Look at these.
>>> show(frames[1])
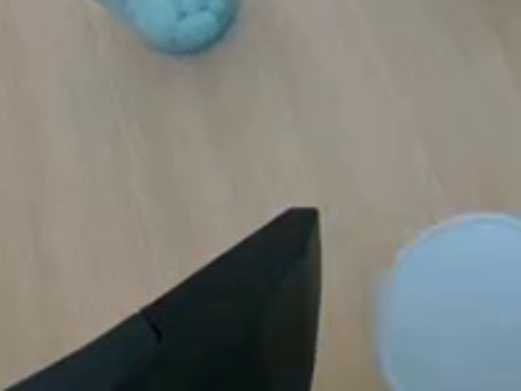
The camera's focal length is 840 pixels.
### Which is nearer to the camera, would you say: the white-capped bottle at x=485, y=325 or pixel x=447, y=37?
The white-capped bottle at x=485, y=325 is closer to the camera.

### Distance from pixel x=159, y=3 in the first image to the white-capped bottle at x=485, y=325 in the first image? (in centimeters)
roughly 8.3 cm

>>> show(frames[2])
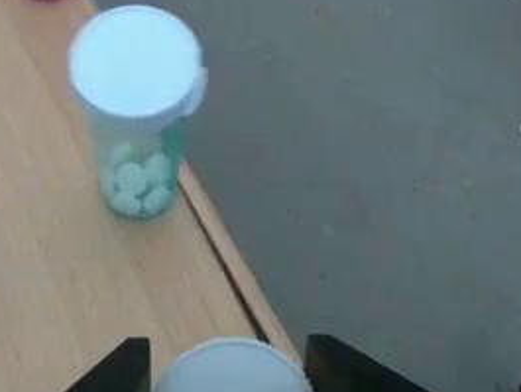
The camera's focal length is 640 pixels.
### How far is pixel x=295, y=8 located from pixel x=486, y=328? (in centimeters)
It comes to 76.6 cm.

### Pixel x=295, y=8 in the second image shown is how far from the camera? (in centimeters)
That's 144.9 cm.

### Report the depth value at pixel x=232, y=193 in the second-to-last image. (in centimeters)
16.7 cm or so.

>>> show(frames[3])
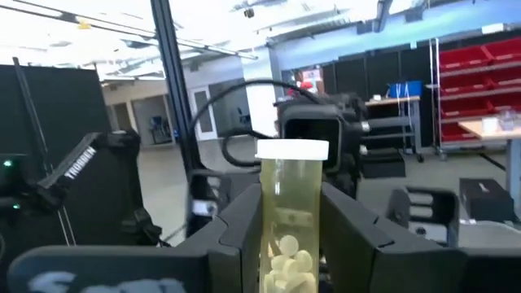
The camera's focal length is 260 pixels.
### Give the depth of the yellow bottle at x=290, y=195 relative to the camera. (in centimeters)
About 9.4 cm from the camera.

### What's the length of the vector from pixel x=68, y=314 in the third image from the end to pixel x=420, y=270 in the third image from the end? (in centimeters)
Close to 9.0 cm.

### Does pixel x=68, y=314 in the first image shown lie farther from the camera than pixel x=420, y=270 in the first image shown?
Yes

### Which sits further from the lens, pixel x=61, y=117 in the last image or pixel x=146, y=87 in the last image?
That would be pixel x=146, y=87 in the last image.

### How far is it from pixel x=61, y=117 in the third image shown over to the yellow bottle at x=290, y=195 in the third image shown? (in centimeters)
Around 229.7 cm.

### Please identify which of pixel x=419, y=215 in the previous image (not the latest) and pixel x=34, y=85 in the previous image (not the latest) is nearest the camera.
Closer: pixel x=34, y=85 in the previous image (not the latest)

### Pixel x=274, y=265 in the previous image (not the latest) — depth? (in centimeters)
120.7 cm, roughly.

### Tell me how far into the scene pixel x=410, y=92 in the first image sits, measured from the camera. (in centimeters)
The camera is 16.2 cm from pixel x=410, y=92 in the first image.

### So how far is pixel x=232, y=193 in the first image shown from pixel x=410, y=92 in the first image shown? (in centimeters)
About 4.0 cm, straight-line.

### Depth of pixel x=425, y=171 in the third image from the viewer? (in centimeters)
That's 342.1 cm.

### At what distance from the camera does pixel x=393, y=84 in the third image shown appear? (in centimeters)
Around 399.9 cm.

